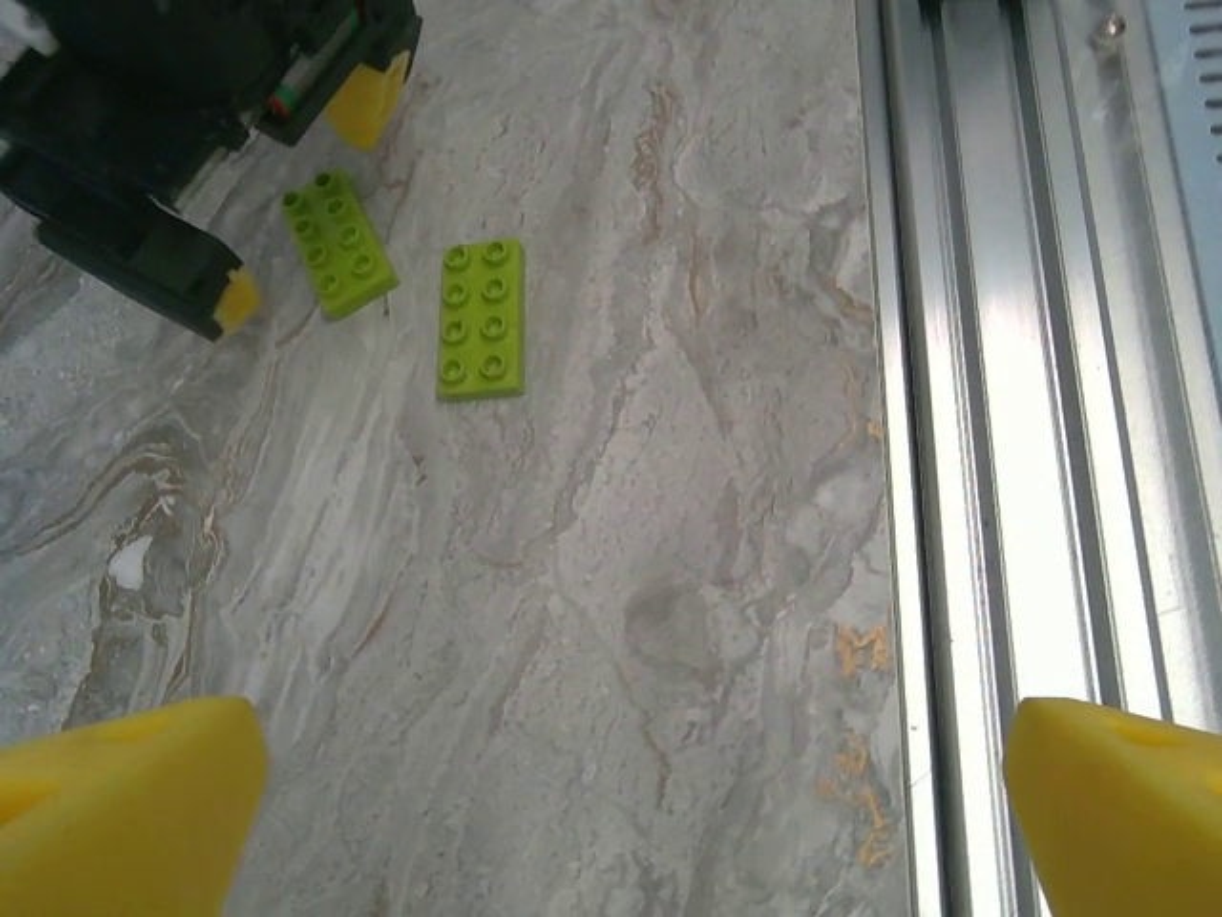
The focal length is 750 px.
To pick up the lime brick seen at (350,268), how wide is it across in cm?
3.0 cm
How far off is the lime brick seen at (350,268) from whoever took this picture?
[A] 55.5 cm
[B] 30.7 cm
[B]
